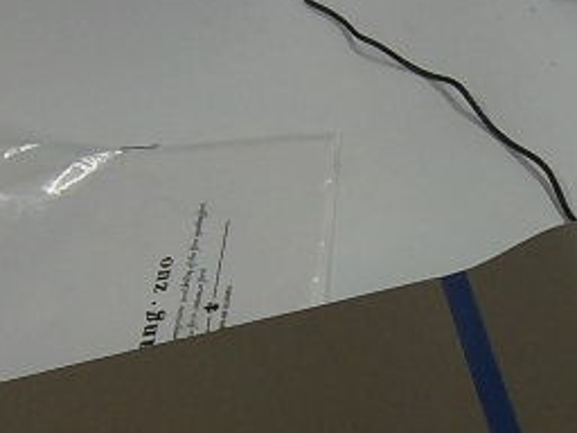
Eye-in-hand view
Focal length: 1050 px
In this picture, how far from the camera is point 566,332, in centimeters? The camera is 36.8cm from point 566,332.
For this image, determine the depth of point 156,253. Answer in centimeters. Depth: 59.8cm.
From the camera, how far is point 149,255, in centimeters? Depth: 59.8cm.
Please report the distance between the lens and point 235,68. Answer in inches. Its depth is about 28.3in.
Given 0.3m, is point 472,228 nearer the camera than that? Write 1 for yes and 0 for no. 0
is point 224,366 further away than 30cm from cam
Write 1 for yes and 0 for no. 1
